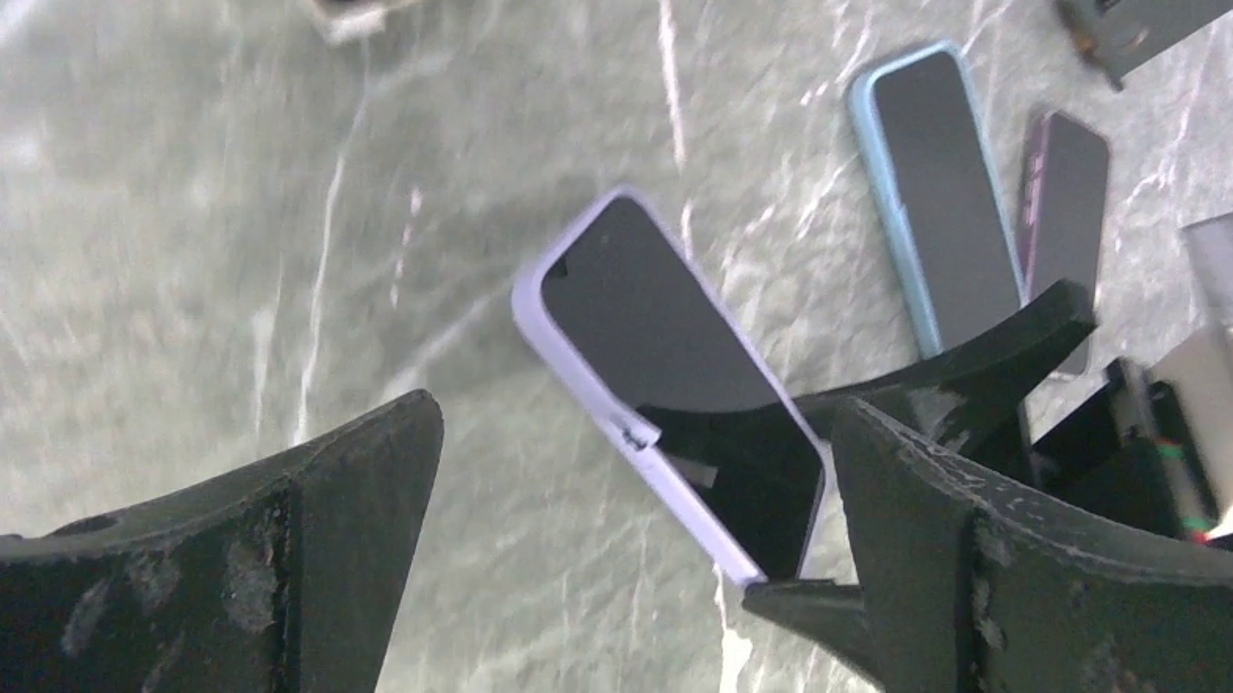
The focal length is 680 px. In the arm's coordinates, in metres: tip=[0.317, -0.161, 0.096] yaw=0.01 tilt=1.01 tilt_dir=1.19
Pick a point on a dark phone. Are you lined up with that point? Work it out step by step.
Dark phone: at (628, 305)
Going straight down, the gripper lands at: (501, 374)
Error right in the picture ≈ 0.037 m
Error up in the picture ≈ 0.024 m
Picture right, in the arm's axes = (cos(yaw), sin(yaw)) = (cos(0.01), sin(0.01)) = (1.000, 0.010)
Picture up, in the arm's axes = (-sin(yaw), cos(yaw)) = (-0.010, 1.000)
Move = error right × picture right + error up × picture up = 0.037 × (1.000, 0.010) + 0.024 × (-0.010, 1.000) = (0.037, 0.024) m
New position = tip + move = (0.317, -0.161) + (0.037, 0.024) = (0.354, -0.137) m
Distance to move = √(0.037² + 0.024²) = 0.044 m
Lined up (within 0.02 m)? 0.044 ≥ 0.02, so no
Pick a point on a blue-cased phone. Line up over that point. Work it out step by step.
Blue-cased phone: at (909, 94)
Going straight down, the gripper lands at: (501, 374)
Error right in the picture ≈ 0.184 m
Error up in the picture ≈ 0.126 m
Picture right, in the arm's axes = (cos(yaw), sin(yaw)) = (cos(0.01), sin(0.01)) = (1.000, 0.010)
Picture up, in the arm's axes = (-sin(yaw), cos(yaw)) = (-0.010, 1.000)
Move = error right × picture right + error up × picture up = 0.184 × (1.000, 0.010) + 0.126 × (-0.010, 1.000) = (0.183, 0.128) m
New position = tip + move = (0.317, -0.161) + (0.183, 0.128) = (0.500, -0.033) m
Distance to move = √(0.183² + 0.128²) = 0.223 m
Lined up already (within 0.02 m)? 0.223 ≥ 0.02, so no
